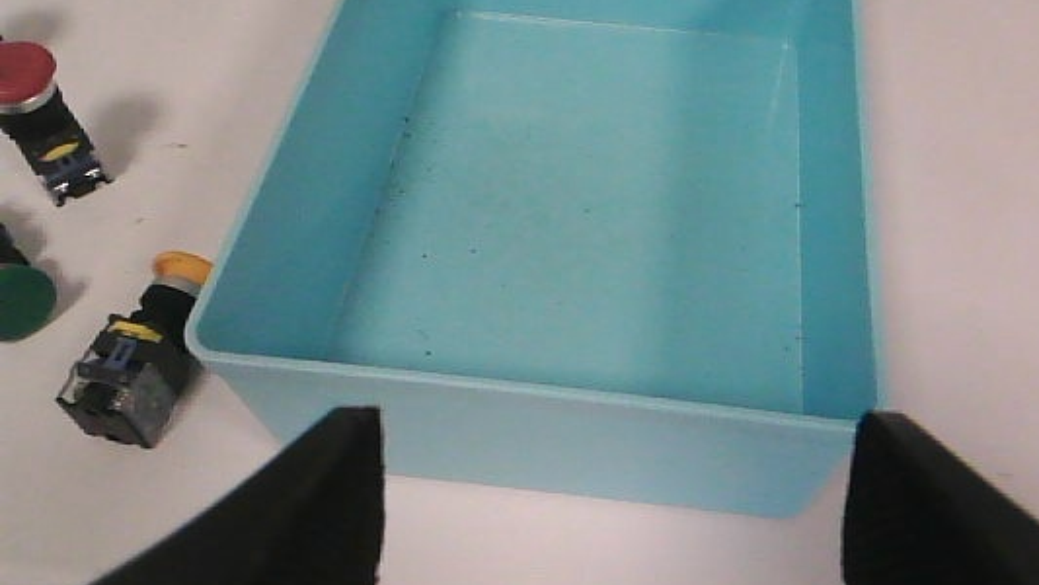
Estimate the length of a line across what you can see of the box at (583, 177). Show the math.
True size ≈ 23.4 cm
Opposite edges: (277, 144), (867, 208)
Size in the image = √((867 - 277)² + (208 - 144)²) = 593 px
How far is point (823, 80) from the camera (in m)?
0.485
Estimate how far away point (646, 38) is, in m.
0.575
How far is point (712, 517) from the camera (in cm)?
40.0
